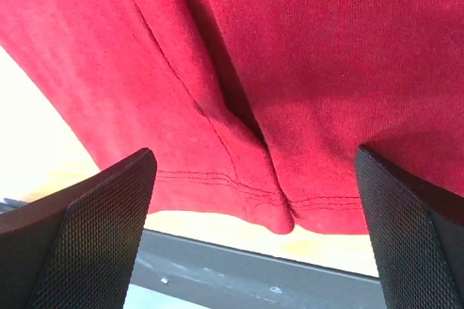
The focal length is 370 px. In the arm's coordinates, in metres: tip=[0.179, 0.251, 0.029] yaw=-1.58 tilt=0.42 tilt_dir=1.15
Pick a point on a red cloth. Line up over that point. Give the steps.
Red cloth: pixel (188, 16)
Spot straight below the gripper: (262, 140)
Offset right in the image ≈ -0.025 m
Offset up in the image ≈ 0.053 m
Image right, in the arm's axes = (cos(yaw), sin(yaw)) = (cos(-1.58), sin(-1.58)) = (-0.009, -1.000)
Image up, in the arm's axes = (-sin(yaw), cos(yaw)) = (1.000, -0.009)
Move = offset right × image right + offset up × image up = -0.025 × (-0.009, -1.000) + 0.053 × (1.000, -0.009) = (0.053, 0.025) m
Goal = tip + move = (0.179, 0.251) + (0.053, 0.025) = (0.232, 0.276) m
Length of the move = √(0.053² + 0.025²) = 0.059 m
Lined up to begin with (within 0.02 m)? 0.059 ≥ 0.02, so no
